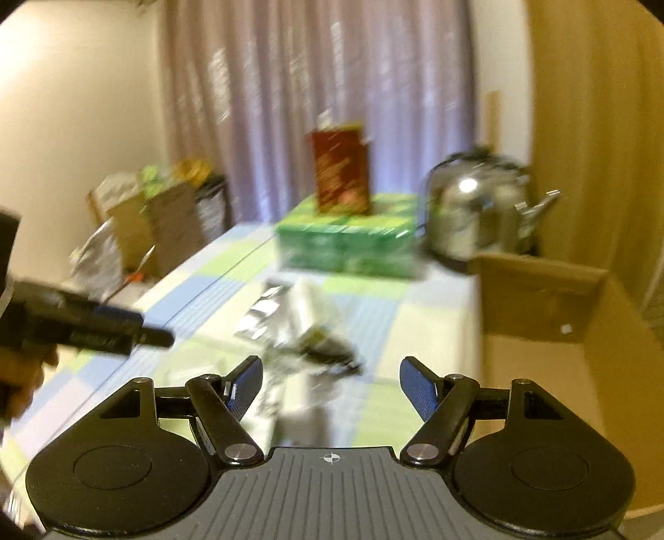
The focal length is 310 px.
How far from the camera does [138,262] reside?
3.814 ft

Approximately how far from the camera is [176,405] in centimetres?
8.0

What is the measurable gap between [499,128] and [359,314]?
813 mm

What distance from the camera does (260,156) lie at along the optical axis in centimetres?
155.4

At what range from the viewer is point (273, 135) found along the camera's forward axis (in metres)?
1.459

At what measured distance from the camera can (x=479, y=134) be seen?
1147 mm

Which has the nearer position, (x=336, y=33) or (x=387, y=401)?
(x=387, y=401)

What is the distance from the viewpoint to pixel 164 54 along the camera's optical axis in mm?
1373

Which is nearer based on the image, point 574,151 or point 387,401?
point 387,401

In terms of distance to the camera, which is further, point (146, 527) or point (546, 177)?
point (546, 177)

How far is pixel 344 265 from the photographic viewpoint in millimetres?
580

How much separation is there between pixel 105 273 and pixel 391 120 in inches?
57.13

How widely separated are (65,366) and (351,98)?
1.523m

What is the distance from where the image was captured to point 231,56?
130.5cm

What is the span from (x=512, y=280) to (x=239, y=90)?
1.659 metres

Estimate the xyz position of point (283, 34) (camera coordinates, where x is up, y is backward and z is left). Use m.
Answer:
(1.269, -1.164, 0.223)

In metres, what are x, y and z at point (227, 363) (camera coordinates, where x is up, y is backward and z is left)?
(-0.104, -0.410, 0.140)

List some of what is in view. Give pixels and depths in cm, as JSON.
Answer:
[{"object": "foil pouch", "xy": [265, 313], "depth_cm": 39.6}, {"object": "cardboard box", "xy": [552, 315], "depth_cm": 36.2}]
